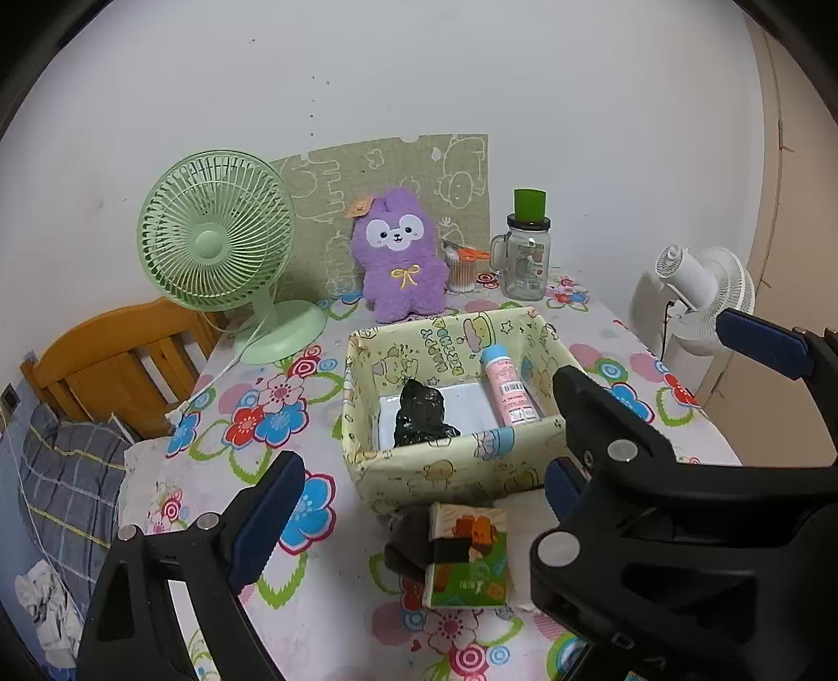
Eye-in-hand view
breadth of the purple plush ... 123 mm.
closer to viewer the pink bottle vs the green lid ... The pink bottle.
Distance (the purple plush at (394, 240), the pink bottle at (513, 403)) ... 315 mm.
farther item, the pale yellow fabric box vs the green desk fan ... The green desk fan.
the purple plush camera distance ... 470 mm.
